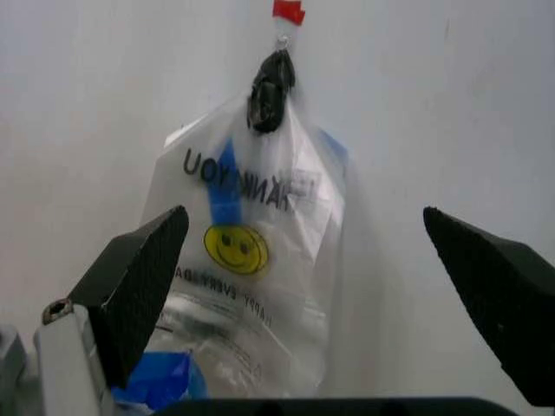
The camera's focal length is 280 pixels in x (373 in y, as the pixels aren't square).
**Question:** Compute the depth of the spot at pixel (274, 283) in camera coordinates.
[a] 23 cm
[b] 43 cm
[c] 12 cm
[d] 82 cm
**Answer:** b

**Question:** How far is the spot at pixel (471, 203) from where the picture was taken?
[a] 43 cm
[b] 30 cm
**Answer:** a

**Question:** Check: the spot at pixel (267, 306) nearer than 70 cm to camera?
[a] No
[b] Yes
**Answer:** b

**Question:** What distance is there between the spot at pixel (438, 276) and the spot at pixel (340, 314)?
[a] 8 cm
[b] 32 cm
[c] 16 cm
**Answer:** c

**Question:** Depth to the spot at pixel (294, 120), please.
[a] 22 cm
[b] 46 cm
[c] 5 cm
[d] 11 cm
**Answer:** b

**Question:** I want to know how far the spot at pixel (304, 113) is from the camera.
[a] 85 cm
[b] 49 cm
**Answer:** b

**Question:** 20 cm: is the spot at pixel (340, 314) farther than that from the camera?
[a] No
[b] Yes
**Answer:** b

